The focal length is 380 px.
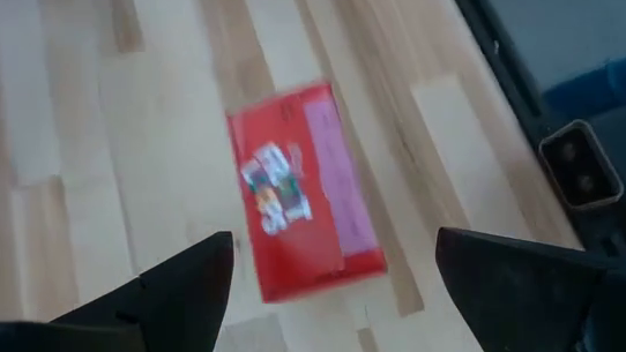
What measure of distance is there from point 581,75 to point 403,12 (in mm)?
136

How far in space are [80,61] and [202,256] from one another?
0.312 meters

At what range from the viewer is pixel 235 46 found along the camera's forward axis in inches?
11.96

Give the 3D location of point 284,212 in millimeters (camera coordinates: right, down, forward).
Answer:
(-10, 13, 133)

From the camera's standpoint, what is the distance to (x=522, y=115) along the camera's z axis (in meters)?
0.267

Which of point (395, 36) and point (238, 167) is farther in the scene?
point (395, 36)

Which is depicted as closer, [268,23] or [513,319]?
[513,319]

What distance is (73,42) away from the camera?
32.1 centimetres

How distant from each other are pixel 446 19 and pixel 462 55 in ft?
0.112

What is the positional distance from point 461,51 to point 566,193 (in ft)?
0.405

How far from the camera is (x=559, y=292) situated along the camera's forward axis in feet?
0.212

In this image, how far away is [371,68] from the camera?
287mm

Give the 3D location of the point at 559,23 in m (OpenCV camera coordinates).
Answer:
(0.185, -0.114, 0.287)

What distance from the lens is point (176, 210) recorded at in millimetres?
273

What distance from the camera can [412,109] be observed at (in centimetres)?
27.6

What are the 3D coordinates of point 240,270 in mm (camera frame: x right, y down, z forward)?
(-50, 66, 257)

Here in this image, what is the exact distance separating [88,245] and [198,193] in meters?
0.092

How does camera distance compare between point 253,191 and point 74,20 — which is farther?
point 74,20

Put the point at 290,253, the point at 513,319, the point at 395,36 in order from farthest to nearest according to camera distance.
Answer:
the point at 395,36 > the point at 290,253 > the point at 513,319

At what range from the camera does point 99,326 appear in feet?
0.183

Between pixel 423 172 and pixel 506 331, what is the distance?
7.57 inches

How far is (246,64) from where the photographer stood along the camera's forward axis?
29.9cm

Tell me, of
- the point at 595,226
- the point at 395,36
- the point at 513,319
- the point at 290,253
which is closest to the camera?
the point at 513,319
